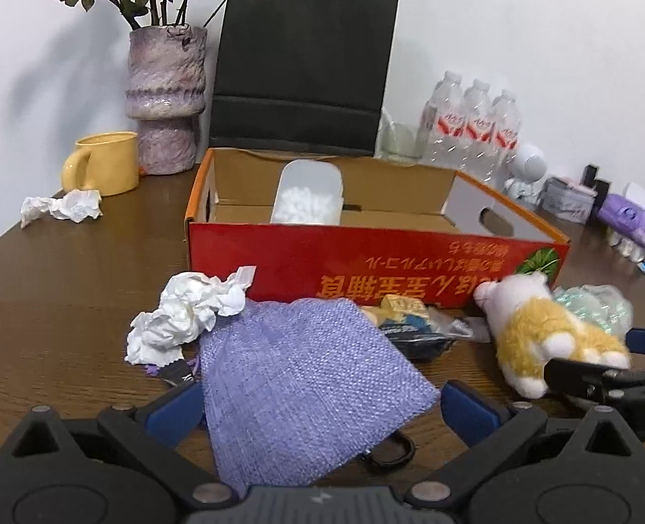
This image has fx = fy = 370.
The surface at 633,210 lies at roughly 54.2 cm from the camera.
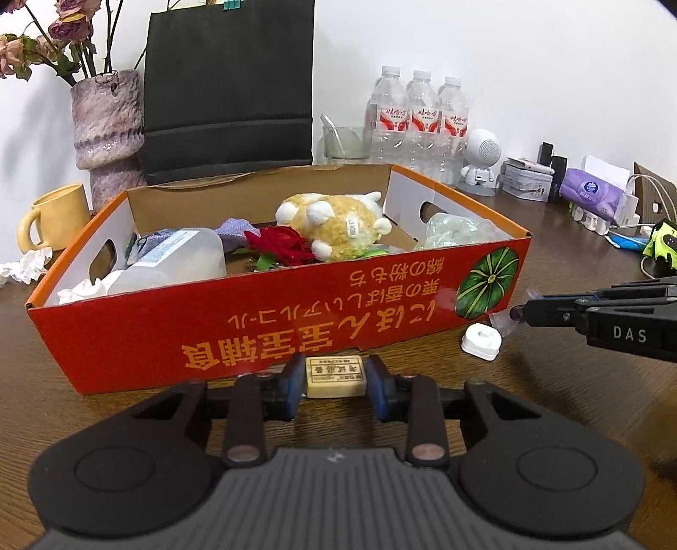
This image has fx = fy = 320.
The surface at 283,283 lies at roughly 14.7 cm from the camera.
